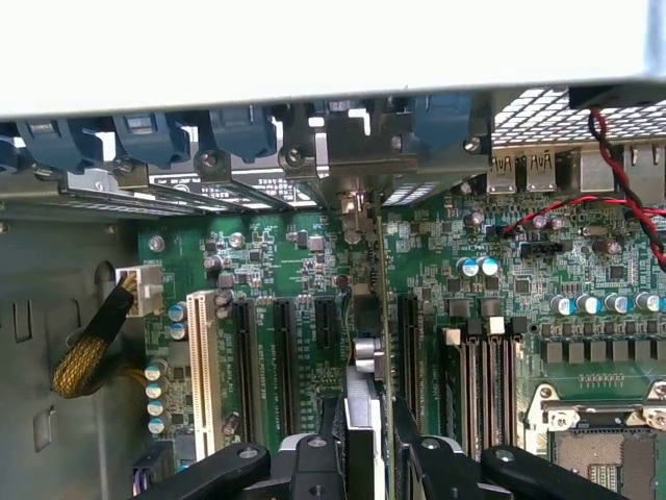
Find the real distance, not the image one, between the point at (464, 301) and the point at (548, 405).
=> Roughly 67 mm.
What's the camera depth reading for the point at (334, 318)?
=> I'd say 204 mm.
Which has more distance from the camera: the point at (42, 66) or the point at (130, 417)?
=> The point at (130, 417) is further away.
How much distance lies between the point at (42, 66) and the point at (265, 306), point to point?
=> They're about 164 mm apart.
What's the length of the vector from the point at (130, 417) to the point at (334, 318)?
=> Around 117 mm.
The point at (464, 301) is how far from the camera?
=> Approximately 203 mm.
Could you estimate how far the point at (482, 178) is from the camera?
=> Roughly 189 mm.
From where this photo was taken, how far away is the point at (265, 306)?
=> It's roughly 210 mm from the lens.
